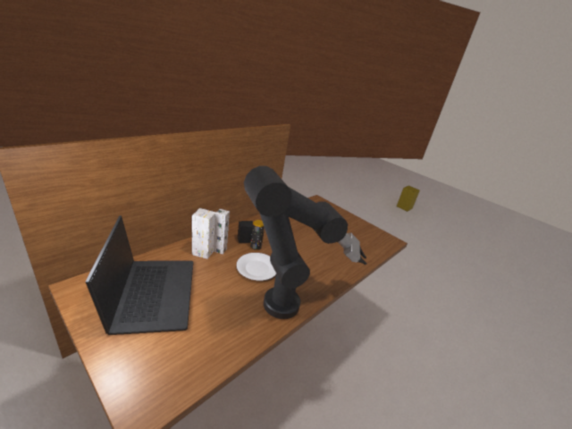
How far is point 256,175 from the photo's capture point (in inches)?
31.72

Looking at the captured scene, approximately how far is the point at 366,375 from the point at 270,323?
42.20 inches

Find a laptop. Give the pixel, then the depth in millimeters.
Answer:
[138, 290], 1049 millimeters

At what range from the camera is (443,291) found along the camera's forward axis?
2.548m

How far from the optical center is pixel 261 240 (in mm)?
1350

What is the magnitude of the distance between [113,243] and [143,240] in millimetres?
668

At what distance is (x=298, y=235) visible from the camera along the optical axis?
1.530 meters

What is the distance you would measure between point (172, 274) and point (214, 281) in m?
0.160

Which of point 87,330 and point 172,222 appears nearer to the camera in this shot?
point 87,330

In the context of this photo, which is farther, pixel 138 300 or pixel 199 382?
pixel 138 300

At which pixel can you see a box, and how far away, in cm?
(245, 231), 136.8 cm

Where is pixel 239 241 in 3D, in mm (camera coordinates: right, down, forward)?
(-215, 125, 1388)

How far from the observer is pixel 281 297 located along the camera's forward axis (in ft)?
3.396

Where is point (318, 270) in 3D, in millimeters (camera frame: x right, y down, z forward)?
(142, 243, 1315)

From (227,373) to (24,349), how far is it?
1438 mm

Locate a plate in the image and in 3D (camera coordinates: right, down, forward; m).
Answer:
(256, 266), at (-0.125, 0.219, 1.265)

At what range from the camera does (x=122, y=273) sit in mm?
1042

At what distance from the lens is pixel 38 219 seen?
1.215 m

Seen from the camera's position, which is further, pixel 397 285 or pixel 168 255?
pixel 397 285

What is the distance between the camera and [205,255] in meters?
1.259
